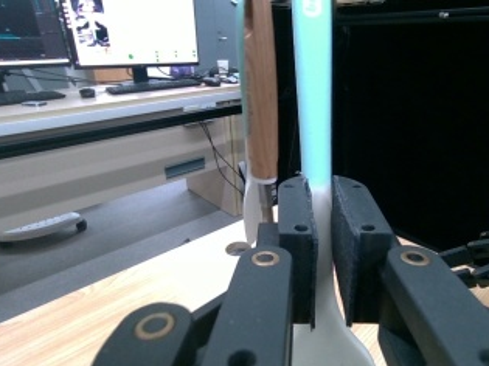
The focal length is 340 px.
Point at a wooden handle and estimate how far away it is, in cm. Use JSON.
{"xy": [260, 78], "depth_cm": 19.8}
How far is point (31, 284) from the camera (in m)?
1.446
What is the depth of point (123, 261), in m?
1.591
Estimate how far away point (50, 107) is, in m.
1.253
